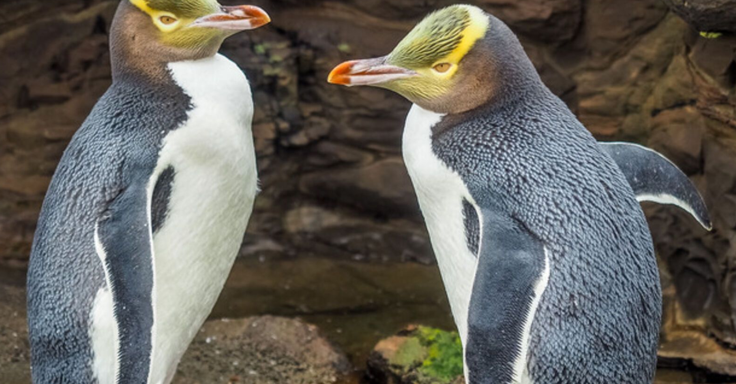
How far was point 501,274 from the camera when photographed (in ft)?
20.4

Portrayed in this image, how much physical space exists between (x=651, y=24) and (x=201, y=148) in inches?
138

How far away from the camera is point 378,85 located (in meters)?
6.87

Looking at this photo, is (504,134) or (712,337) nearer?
(504,134)

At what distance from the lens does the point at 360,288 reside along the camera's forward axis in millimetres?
10818

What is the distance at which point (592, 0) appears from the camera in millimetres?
10435

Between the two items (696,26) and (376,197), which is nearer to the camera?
(696,26)

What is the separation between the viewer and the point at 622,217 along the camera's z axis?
6.57 metres

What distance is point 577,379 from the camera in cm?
633

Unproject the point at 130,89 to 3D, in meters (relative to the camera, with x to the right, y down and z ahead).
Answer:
(-0.70, -0.30, 7.41)

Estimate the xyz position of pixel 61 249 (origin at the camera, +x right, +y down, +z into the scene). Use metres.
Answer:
(-0.87, 0.16, 7.13)

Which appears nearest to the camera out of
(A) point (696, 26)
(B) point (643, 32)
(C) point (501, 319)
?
(C) point (501, 319)

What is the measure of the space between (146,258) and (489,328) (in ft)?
3.76

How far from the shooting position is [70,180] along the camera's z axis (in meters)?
7.22

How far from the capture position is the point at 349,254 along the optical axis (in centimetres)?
1158

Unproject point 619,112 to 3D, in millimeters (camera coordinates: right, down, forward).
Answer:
(1040, -329, 10465)

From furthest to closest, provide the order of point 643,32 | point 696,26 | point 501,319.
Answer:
point 643,32, point 696,26, point 501,319

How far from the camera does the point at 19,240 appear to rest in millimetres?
11016

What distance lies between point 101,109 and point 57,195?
347 mm

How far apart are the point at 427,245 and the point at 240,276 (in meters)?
0.89

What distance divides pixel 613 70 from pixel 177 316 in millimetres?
3518

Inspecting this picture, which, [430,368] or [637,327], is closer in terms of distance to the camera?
[637,327]

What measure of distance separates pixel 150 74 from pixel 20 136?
147 inches
